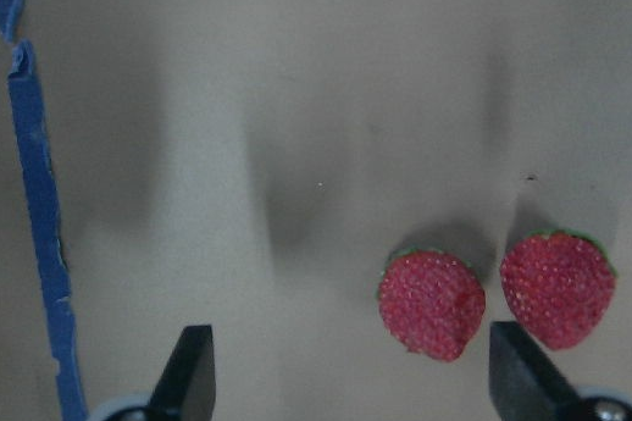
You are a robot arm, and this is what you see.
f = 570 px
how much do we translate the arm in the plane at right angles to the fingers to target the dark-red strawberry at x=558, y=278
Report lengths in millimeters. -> 59 millimeters right, 20 millimeters up
